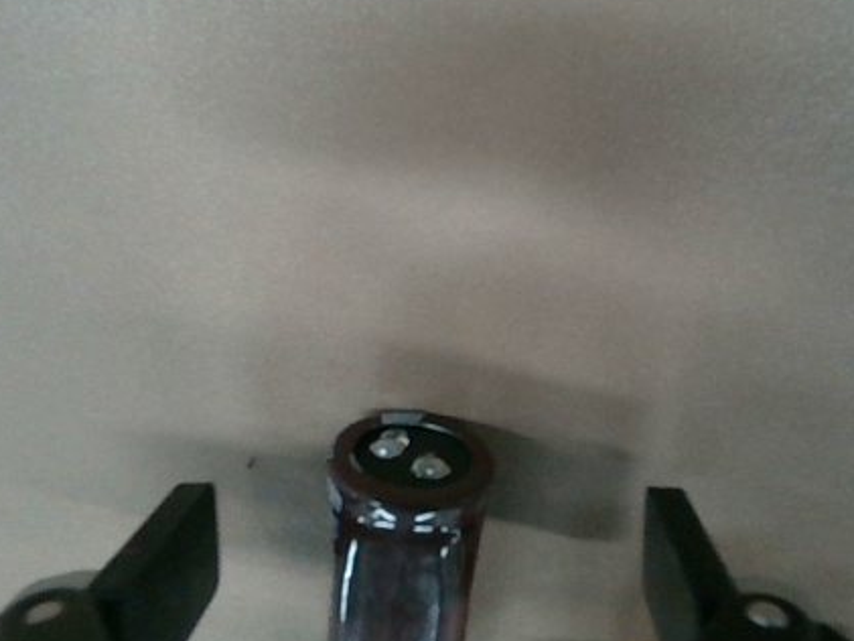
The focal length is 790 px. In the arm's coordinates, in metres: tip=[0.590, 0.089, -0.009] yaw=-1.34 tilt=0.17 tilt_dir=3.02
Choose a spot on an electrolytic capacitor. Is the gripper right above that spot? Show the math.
Electrolytic capacitor: pixel (412, 473)
Where the gripper would land: (429, 535)
Offset right in the image ≈ 0.000 m
Offset up in the image ≈ 0.028 m
Image right, in the arm's axes = (cos(yaw), sin(yaw)) = (cos(-1.34), sin(-1.34)) = (0.229, -0.973)
Image up, in the arm's axes = (-sin(yaw), cos(yaw)) = (0.973, 0.229)
Move = offset right × image right + offset up × image up = 0.000 × (0.229, -0.973) + 0.028 × (0.973, 0.229) = (0.027, 0.006) m
Target = tip + move = (0.590, 0.089) + (0.027, 0.006) = (0.617, 0.095) m
Distance to move = √(0.027² + 0.006²) = 0.028 m
Lined up (within 0.02 m)? 0.028 ≥ 0.02, so no
